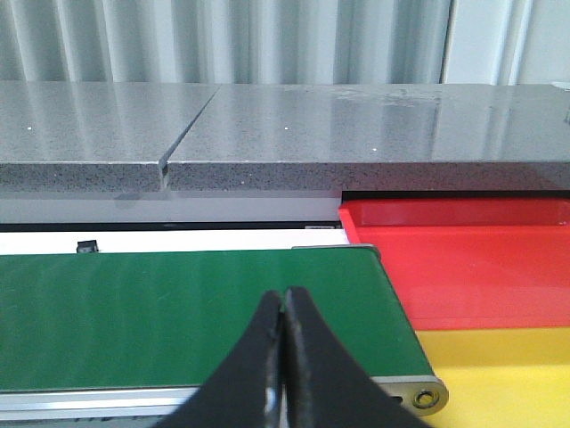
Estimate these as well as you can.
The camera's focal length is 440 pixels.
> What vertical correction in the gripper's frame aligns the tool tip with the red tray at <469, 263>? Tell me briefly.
The gripper should go 16.4 centimeters down.
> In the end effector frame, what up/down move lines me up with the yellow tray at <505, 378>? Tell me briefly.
It's 17.5 centimeters down.
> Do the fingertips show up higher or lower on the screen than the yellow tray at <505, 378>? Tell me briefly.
The fingertips are higher in the picture.
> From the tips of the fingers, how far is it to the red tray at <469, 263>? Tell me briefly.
42.8 centimeters away.
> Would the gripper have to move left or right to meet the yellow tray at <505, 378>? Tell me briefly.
Easy: right.
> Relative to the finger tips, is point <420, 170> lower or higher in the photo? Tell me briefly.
Point <420, 170> is higher in the photo.
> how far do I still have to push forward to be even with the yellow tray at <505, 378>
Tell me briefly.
I'd say 17.6 centimeters.
